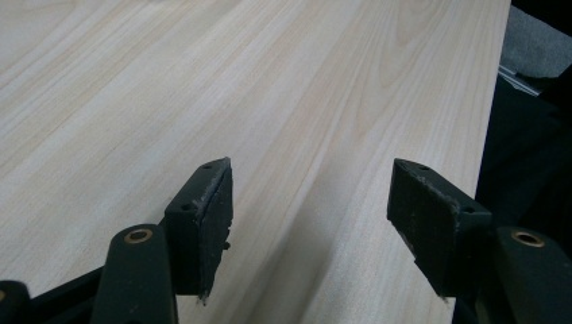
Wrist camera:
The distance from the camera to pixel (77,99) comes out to 13 cm.
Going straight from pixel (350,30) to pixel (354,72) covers 3 cm.
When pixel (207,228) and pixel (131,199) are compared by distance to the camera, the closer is pixel (207,228).
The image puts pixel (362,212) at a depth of 14 cm.
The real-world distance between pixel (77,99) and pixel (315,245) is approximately 13 cm.
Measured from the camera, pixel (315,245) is 13 cm away.
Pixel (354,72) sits 17 cm from the camera.
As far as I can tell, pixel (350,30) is 19 cm from the camera.
